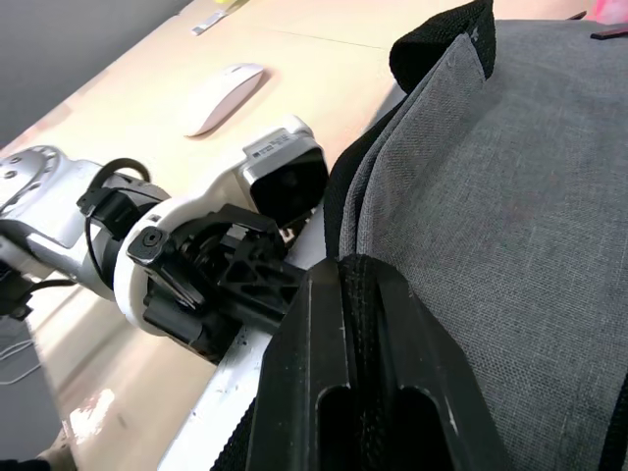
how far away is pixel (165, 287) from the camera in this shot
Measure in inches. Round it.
6 inches
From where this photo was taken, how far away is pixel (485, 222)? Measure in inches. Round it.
5 inches
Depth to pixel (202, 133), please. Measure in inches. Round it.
15 inches
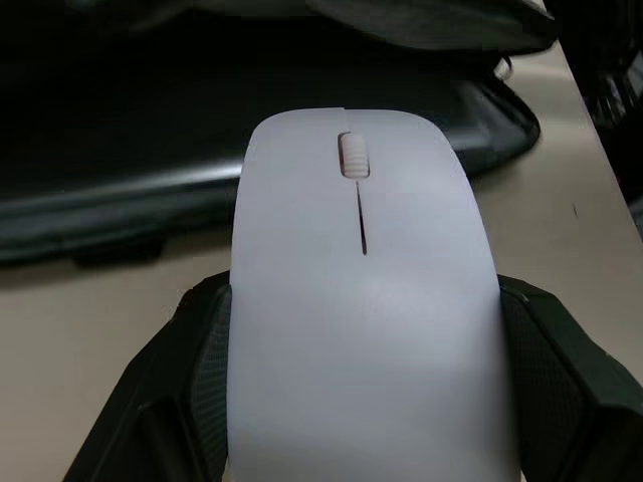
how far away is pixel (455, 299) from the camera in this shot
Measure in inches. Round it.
3 inches
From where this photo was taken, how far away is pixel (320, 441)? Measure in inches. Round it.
3 inches
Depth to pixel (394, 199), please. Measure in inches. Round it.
3 inches
